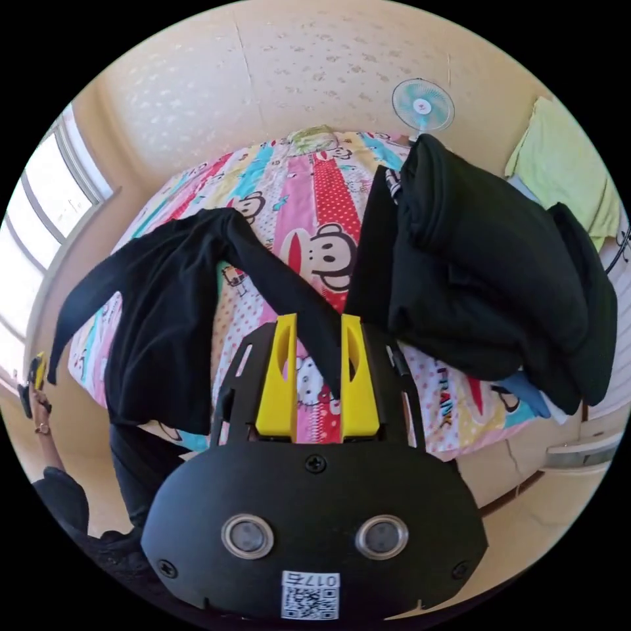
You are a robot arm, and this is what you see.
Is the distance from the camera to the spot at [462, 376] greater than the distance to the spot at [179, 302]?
no
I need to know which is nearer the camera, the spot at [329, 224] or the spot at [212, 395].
The spot at [212, 395].
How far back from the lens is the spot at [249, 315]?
Approximately 341 mm.
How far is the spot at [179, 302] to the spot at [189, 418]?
Approximately 256 mm.
